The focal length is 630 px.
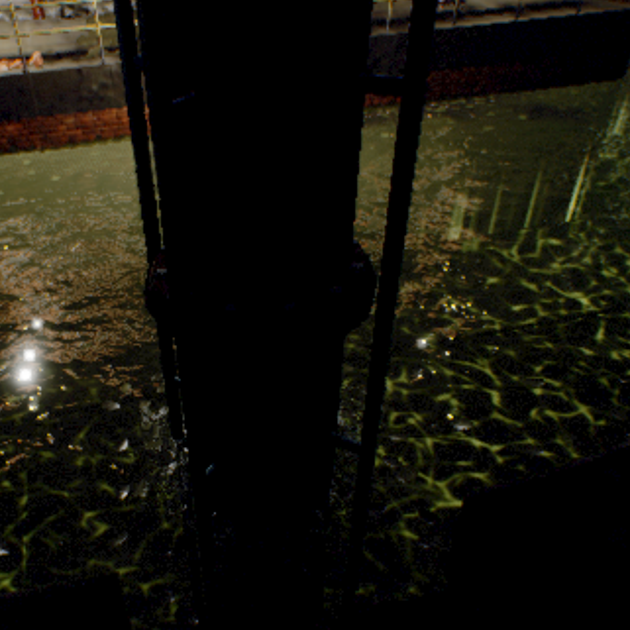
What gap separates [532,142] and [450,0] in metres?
3.34

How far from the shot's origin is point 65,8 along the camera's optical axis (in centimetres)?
1152

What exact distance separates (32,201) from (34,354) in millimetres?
2875

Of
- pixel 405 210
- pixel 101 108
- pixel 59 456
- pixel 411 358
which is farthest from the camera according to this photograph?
pixel 411 358

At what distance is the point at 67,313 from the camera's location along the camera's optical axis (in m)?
12.1

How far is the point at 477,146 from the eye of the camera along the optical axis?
13.7 m

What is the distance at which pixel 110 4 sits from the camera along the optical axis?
11.8 m

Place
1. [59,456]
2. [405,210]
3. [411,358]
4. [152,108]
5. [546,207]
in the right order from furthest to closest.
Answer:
[546,207] > [411,358] > [59,456] > [405,210] > [152,108]

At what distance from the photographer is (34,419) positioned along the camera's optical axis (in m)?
10.5

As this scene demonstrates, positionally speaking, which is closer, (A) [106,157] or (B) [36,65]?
(B) [36,65]

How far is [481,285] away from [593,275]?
2.62 m

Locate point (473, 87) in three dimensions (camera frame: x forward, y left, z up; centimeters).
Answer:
(1301, -290, 427)

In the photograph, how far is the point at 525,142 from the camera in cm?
1410

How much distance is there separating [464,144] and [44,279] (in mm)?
8823

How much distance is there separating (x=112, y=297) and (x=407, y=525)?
7.12 metres

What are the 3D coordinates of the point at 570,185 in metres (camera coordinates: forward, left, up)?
(15.14, -5.46, 2.75)

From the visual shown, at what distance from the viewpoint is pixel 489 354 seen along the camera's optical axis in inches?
505

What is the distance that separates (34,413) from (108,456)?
1708 mm

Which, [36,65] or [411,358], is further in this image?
[411,358]

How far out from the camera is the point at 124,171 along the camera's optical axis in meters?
11.3

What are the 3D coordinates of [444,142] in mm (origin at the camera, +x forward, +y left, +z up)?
(13407, -2458, 3369)

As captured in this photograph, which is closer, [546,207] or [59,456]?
[59,456]

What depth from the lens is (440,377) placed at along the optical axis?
482 inches
